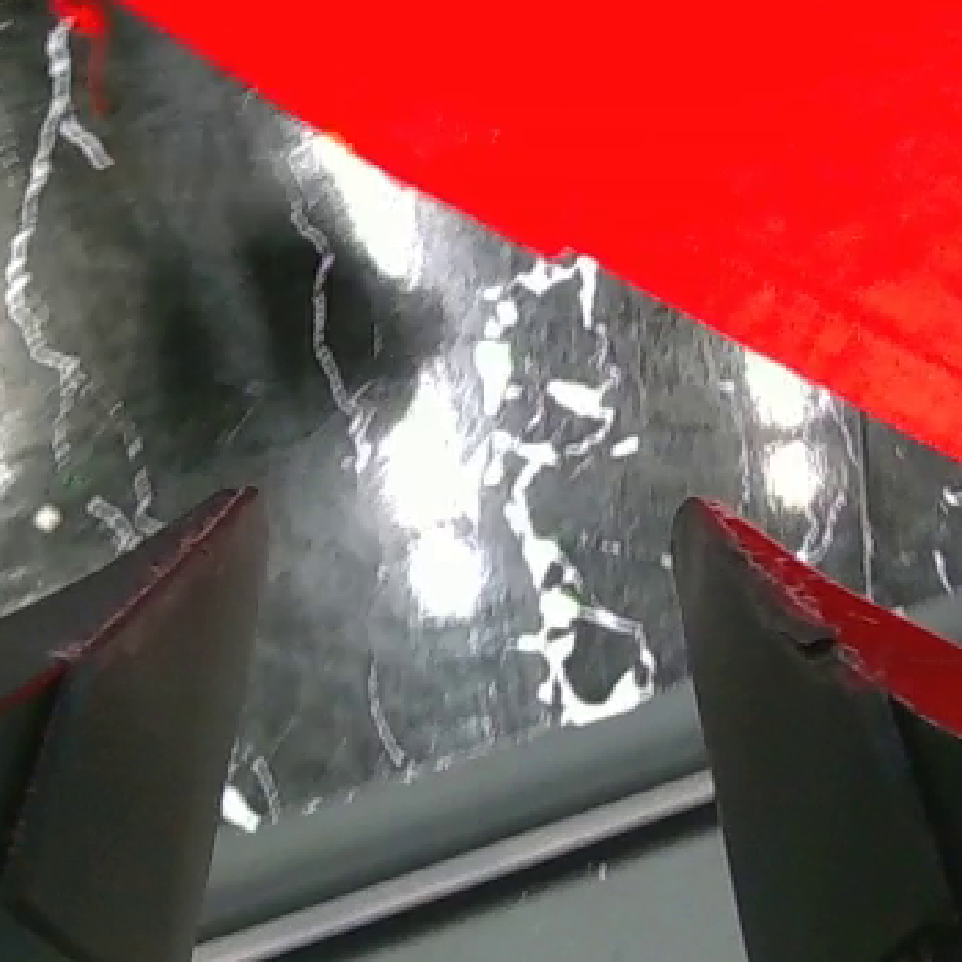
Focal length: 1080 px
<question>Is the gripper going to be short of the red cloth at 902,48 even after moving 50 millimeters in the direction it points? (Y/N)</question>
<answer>Y.</answer>
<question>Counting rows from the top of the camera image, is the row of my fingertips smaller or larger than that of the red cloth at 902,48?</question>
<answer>Larger.</answer>
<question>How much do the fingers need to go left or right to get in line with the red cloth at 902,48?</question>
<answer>0.091 meters to the right.</answer>
